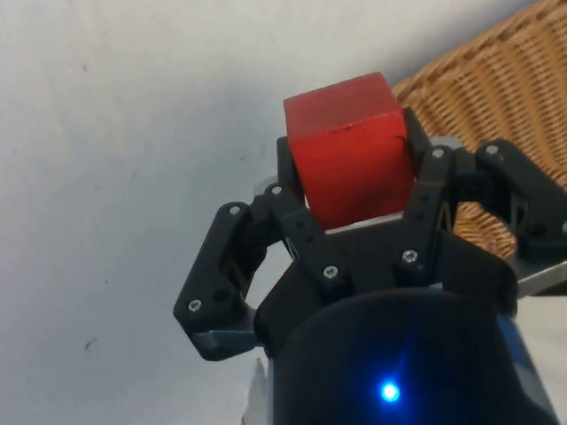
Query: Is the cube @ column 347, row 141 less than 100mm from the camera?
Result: No
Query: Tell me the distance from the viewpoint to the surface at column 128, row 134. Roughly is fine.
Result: 384mm
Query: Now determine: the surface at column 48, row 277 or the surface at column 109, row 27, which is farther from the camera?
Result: The surface at column 48, row 277
